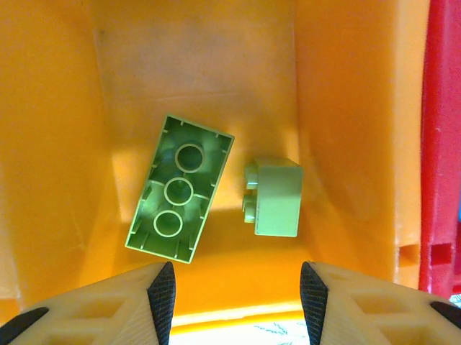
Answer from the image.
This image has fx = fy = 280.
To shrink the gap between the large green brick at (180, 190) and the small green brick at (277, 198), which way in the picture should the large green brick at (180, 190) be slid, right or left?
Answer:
right
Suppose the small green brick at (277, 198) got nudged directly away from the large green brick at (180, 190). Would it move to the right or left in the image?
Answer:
right
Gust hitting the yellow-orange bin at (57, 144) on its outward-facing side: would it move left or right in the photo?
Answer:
right
